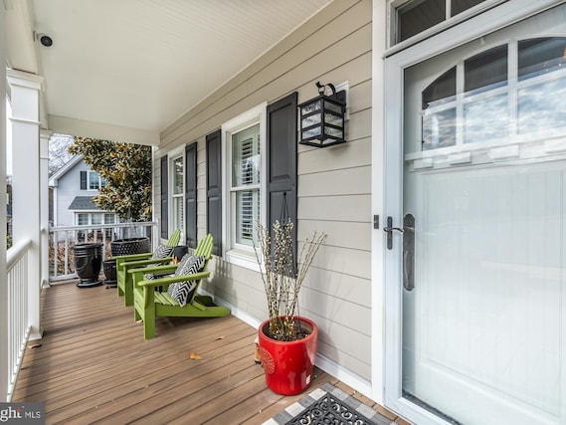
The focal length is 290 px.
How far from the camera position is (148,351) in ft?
8.28

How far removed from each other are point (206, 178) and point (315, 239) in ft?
7.27

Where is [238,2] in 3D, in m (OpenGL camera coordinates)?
(-0.32, 1.54, -2.12)

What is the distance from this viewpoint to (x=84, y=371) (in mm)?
2243

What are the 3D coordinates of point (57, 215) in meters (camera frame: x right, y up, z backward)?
(-8.83, -0.12, -11.61)

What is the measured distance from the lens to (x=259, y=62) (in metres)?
2.88

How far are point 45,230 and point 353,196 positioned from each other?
190 inches

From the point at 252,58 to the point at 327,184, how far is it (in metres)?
1.69

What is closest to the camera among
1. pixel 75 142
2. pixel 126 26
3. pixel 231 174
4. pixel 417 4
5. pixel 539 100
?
pixel 539 100

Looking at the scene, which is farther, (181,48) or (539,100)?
(181,48)

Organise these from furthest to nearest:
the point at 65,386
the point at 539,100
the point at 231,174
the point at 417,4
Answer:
the point at 231,174 → the point at 65,386 → the point at 417,4 → the point at 539,100

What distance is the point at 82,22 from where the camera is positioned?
2.39m

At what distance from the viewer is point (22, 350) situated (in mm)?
2433

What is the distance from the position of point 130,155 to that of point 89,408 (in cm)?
661

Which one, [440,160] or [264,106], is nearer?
[440,160]

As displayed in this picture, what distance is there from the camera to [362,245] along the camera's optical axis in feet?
6.20

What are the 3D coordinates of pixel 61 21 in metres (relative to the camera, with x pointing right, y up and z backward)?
(-1.78, 1.53, -2.38)

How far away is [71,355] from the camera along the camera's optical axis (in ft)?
8.21

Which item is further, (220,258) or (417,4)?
(220,258)

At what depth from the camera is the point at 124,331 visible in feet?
9.66

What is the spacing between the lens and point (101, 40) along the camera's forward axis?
2.64 meters

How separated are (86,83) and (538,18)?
169 inches

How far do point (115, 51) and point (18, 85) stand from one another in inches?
34.3
